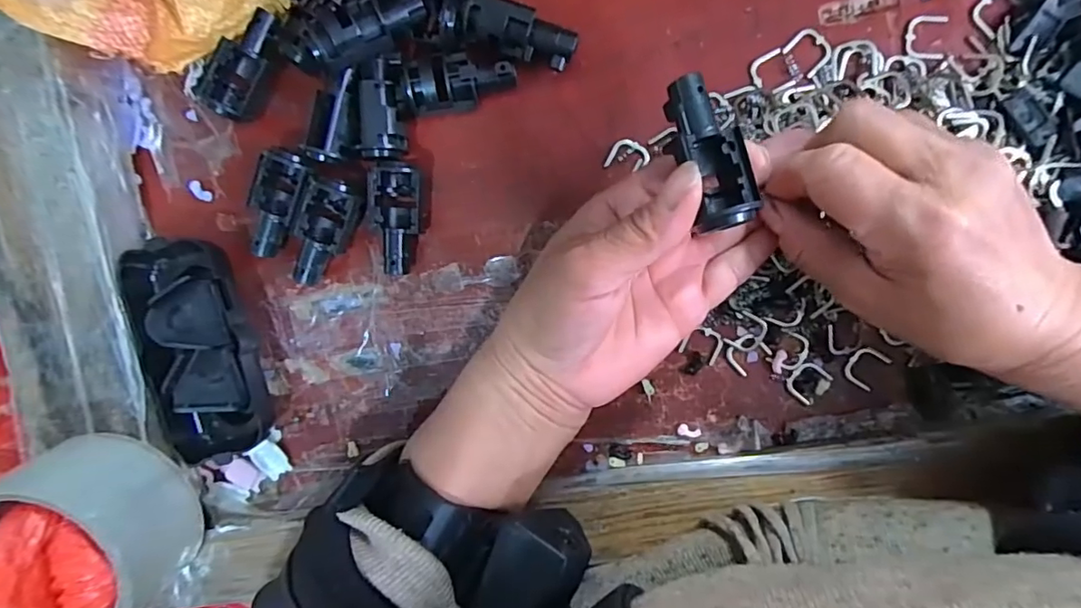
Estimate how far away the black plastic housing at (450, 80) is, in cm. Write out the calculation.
Opposite edges: (399, 89), (516, 76)
Physical size ≈ 5.5 cm
Size in the image = √((516 − 399)² + (89 − 76)²) = 118 px
Focal length ≈ 550 px
Depth = focal length × physical size / size in the image = 550 × 5.5 / 118 = 25.6 cm
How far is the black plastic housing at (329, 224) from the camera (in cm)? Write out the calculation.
Opposite edges: (342, 179), (309, 286)
Physical size ≈ 5.5 cm
Size in the image = √((342 − 309)² + (286 − 179)²) = 112 px
Depth = focal length × physical size / size in the image = 550 × 5.5 / 112 = 27.0 cm
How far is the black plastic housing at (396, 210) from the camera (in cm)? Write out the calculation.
Opposite edges: (395, 160), (399, 276)
Physical size ≈ 5.7 cm
Size in the image = √((399 − 395)² + (276 − 160)²) = 116 px
Depth = focal length × physical size / size in the image = 550 × 5.7 / 116 = 27.0 cm
